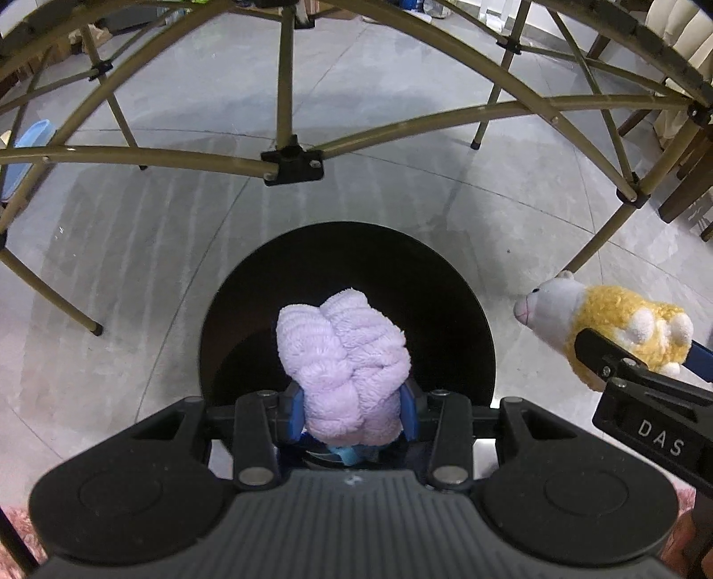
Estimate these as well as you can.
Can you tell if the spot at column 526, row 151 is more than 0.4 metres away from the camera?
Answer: yes
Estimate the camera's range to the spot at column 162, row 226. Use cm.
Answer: 58.5
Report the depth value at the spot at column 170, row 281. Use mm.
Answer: 536
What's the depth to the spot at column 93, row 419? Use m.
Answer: 0.418
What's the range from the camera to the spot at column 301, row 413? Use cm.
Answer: 11.6
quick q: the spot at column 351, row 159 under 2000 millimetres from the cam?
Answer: yes
